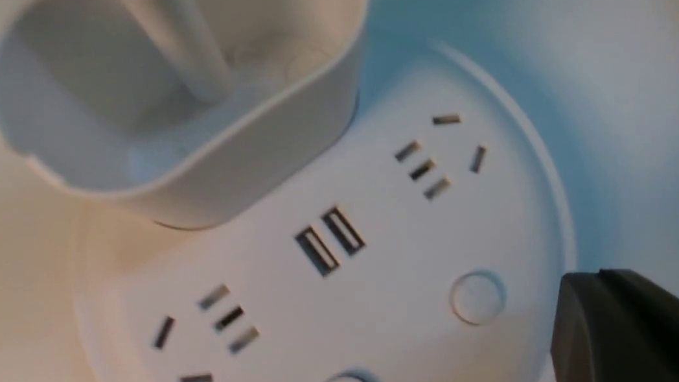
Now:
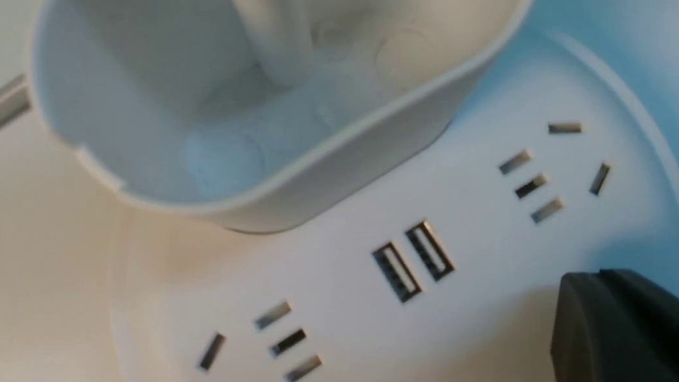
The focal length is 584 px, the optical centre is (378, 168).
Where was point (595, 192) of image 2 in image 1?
[474, 170]
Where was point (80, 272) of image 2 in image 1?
[45, 275]
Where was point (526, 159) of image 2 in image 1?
[417, 147]
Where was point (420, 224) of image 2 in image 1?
[333, 209]
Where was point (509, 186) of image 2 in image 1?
[404, 171]
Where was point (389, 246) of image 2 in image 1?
[309, 230]
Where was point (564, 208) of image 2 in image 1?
[451, 185]
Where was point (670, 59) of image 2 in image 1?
[550, 59]
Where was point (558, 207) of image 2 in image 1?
[447, 184]
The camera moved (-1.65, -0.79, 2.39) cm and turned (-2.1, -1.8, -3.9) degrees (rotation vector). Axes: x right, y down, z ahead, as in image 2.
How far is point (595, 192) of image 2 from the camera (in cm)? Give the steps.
Same point in image 1: (474, 170)
Lens distortion: small
With the camera's turn undone = (474, 170) rotated by (2.1, 1.8, 3.9) degrees = (493, 156)
Disparity in x = 493 − 595 = -102 px
Pixels from centre = 493 − 378 = 115 px
Depth = (focal length × move right − pixels from centre × move ahead) / disparity = (584 × (-1.65) − 115 × 2.39) / (-102) = (-963.6 − 274.85) / (-102) = -1238.45 / (-102) = 12.1 cm
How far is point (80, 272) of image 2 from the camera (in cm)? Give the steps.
Same point in image 1: (45, 275)
Lens distortion: small
With the camera's turn undone = (45, 275) rotated by (2.1, 1.8, 3.9) degrees = (65, 230)
Disparity in y = 230 − 272 = -42 px
Pixels from centre = 230 − 168 = 62 px
Depth = (focal length × move down − pixels from centre × move ahead) / disparity = (584 × (-0.79) − 62 × 2.39) / (-42) = (-461.36 − 148.18) / (-42) = -609.54 / (-42) = 14.5 cm
